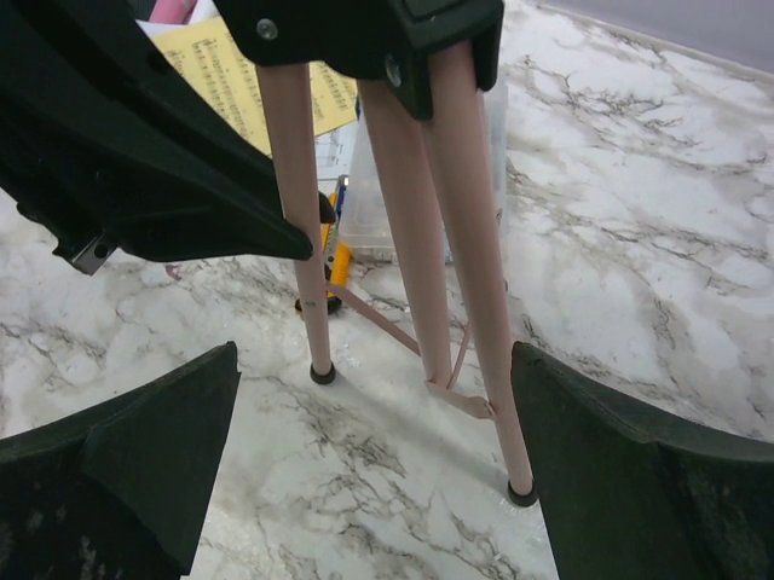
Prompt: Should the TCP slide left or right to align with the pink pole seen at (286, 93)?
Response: left

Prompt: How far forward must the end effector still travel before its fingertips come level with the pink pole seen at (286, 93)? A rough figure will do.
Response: about 4 cm

